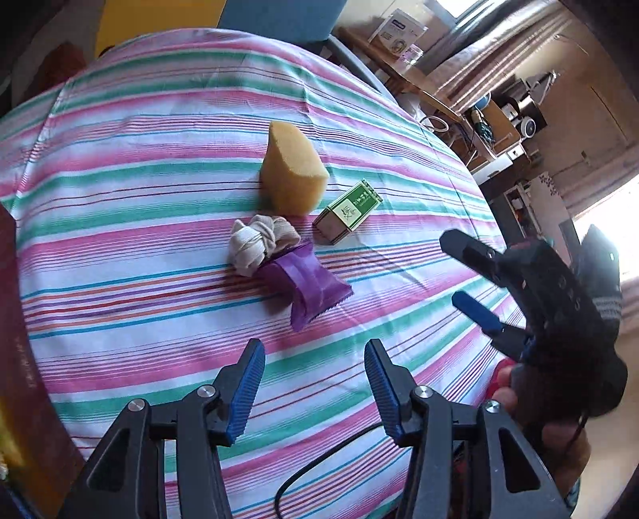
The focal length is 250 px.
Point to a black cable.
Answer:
[319,459]

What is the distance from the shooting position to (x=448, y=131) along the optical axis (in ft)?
4.13

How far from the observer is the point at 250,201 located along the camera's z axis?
20.0 cm

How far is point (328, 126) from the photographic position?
0.29m

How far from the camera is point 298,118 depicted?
0.861 feet

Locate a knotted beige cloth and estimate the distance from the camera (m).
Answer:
(259, 243), 0.164 m

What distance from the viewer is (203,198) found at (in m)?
0.18

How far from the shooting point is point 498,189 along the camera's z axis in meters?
1.82

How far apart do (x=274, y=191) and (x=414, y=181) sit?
10.08 inches

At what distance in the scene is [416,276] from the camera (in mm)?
269

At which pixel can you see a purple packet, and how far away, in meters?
(307,283), 0.162 meters

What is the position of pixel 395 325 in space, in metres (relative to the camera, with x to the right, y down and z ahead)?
(0.080, 0.046, 0.229)

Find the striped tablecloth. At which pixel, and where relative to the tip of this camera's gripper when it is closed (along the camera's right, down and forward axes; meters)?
[139, 199], offset (-0.138, -0.097, 0.021)

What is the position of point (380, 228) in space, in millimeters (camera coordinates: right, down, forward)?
(75, -56, 266)

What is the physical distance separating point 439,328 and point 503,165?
2250mm

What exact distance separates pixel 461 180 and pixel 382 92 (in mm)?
297

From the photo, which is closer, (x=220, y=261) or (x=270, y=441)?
(x=270, y=441)

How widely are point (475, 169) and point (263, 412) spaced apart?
7.233 ft

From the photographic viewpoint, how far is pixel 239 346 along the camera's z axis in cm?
15.8

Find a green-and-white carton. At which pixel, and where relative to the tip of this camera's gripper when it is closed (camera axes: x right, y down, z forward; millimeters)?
[347,211], offset (30, -93, 78)

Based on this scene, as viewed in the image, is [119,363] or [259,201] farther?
[259,201]

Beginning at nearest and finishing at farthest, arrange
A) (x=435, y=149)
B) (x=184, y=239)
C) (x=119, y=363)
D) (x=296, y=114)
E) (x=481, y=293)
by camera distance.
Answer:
1. (x=119, y=363)
2. (x=184, y=239)
3. (x=296, y=114)
4. (x=481, y=293)
5. (x=435, y=149)

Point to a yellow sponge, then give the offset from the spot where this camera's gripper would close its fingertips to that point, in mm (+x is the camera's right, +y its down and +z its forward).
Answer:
(291, 175), offset (-16, -109, 35)
